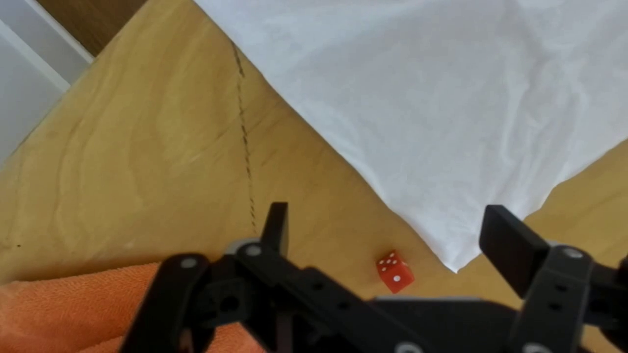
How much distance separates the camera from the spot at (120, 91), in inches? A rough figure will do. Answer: 7in
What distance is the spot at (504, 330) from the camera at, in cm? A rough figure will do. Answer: 8cm
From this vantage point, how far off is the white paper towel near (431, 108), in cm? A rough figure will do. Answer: 18cm
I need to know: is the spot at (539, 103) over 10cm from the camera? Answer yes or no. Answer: Yes
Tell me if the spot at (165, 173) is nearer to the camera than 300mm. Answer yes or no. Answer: Yes
